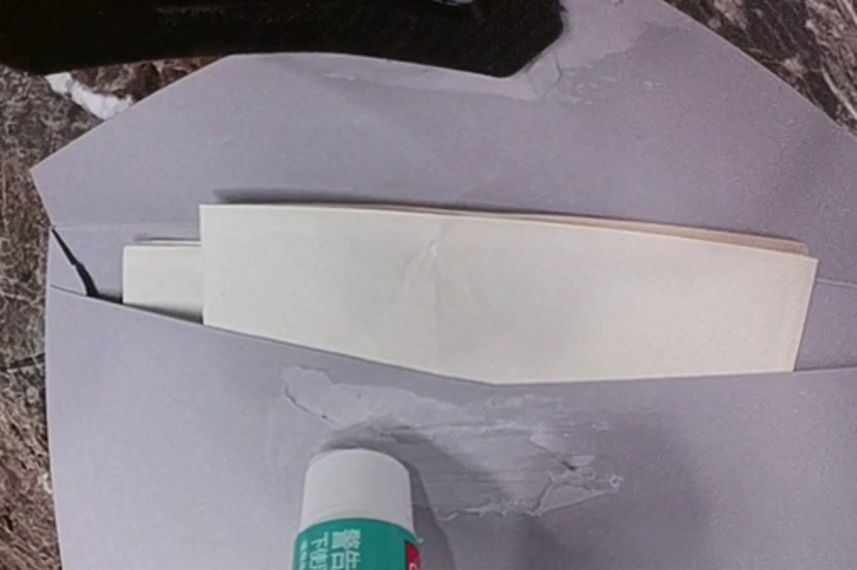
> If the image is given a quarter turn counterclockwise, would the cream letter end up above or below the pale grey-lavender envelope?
Above
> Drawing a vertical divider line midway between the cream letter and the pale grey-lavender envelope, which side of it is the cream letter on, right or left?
Right
